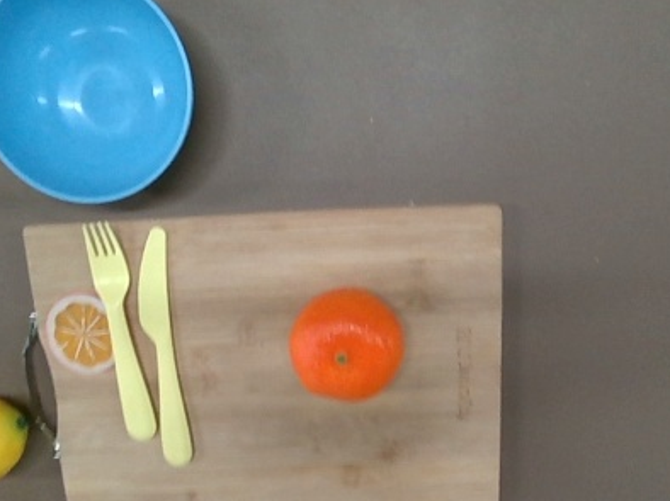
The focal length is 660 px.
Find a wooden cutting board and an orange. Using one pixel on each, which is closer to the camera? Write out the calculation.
Wooden cutting board: pixel (281, 479), depth: about 49.2 cm
Orange: pixel (344, 343), depth: about 41.0 cm
Comparison: 41.0 < 49.2
Answer: orange
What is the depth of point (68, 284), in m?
0.46
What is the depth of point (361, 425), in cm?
47.7
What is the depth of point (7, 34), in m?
0.40
